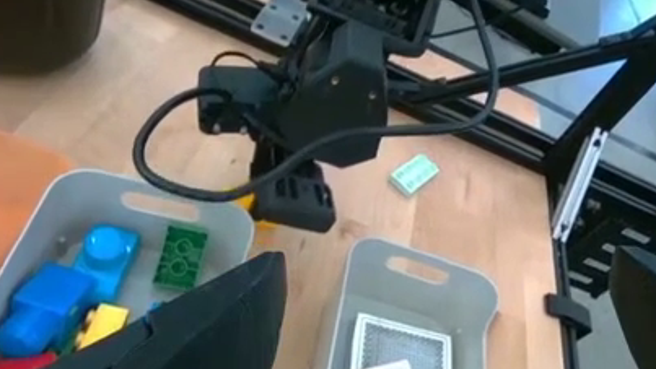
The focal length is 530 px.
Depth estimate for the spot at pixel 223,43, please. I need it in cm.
65.8 centimetres
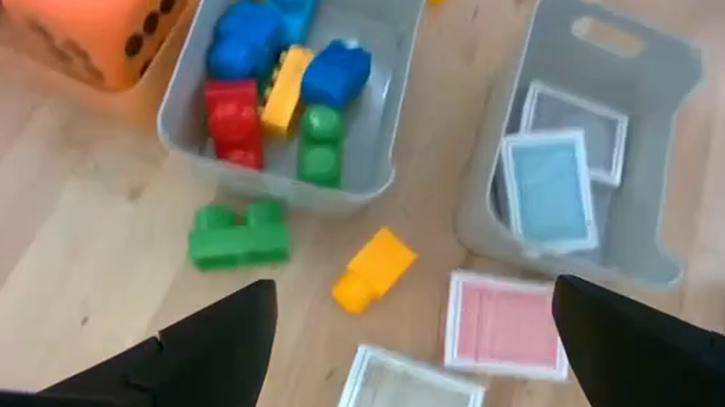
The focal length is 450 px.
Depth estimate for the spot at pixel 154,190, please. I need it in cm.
31.9 centimetres
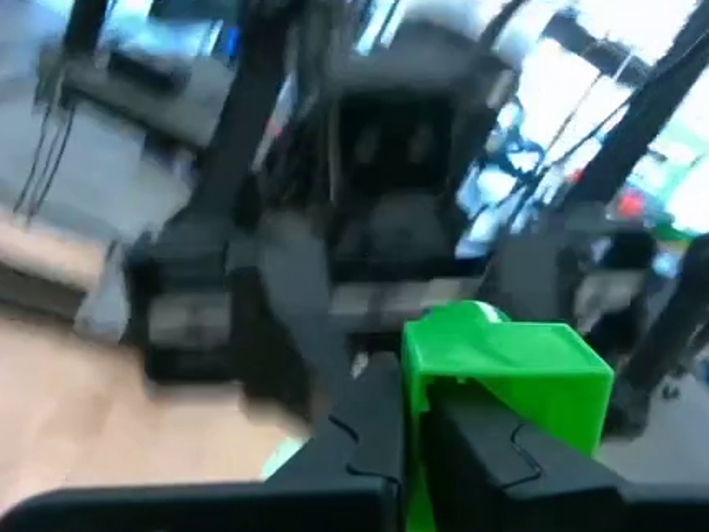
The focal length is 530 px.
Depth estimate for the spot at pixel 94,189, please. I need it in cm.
261.5 centimetres
